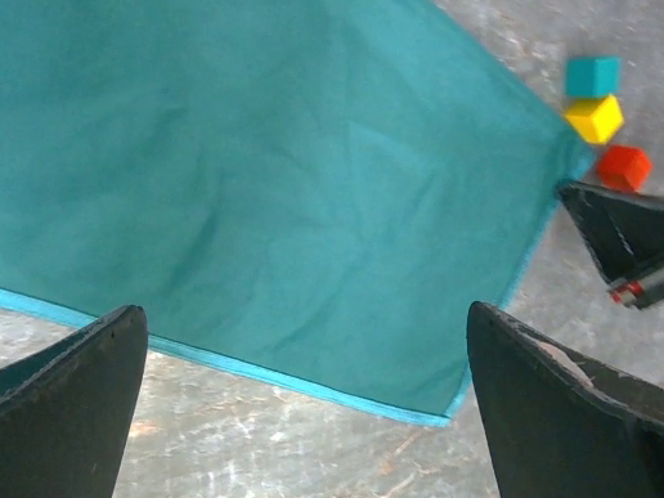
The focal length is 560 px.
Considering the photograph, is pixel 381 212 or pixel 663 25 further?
pixel 663 25

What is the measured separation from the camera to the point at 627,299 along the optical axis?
37.0cm

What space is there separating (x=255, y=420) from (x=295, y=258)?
0.105 metres

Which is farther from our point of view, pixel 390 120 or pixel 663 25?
pixel 663 25

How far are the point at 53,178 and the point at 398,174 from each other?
195mm

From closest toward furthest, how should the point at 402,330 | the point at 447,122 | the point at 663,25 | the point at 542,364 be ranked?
the point at 542,364, the point at 447,122, the point at 402,330, the point at 663,25

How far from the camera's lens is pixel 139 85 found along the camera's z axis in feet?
0.839

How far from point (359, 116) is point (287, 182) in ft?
0.190

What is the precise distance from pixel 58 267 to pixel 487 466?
0.386m

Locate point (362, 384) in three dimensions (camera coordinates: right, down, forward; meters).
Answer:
(0.020, 0.092, 0.379)

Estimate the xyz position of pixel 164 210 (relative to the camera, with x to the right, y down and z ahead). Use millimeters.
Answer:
(-85, -20, 278)

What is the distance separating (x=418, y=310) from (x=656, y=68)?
28.2cm

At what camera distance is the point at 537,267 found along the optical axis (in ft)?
1.448

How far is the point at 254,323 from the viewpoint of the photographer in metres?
0.322

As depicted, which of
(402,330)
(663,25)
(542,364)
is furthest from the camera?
(663,25)

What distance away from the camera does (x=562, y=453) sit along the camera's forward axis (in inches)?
3.68

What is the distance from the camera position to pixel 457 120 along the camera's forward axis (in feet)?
1.180

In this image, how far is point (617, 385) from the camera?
0.091 m

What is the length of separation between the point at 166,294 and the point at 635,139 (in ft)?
1.291

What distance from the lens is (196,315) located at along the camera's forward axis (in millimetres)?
302

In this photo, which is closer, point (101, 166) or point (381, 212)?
point (101, 166)

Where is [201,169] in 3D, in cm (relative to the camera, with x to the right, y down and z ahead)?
(-6.7, -4.1, 28.2)

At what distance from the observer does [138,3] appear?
246 millimetres
